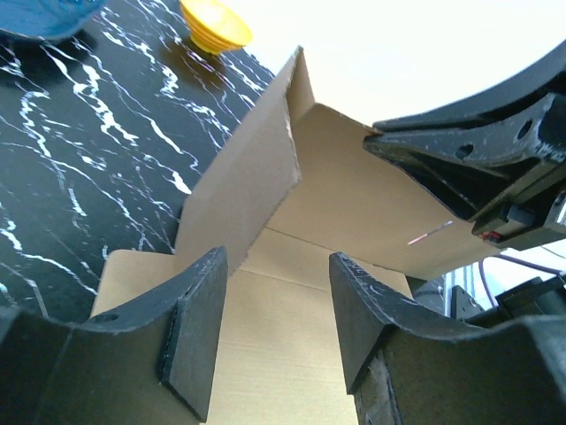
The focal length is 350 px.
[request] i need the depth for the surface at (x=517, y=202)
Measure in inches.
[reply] About 5.9 inches
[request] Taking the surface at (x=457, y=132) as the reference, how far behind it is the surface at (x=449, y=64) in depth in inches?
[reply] About 16.6 inches
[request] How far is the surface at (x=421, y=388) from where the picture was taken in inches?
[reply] About 2.2 inches
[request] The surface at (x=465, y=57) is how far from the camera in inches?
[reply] About 22.4 inches
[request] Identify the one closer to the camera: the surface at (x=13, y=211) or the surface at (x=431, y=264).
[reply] The surface at (x=13, y=211)
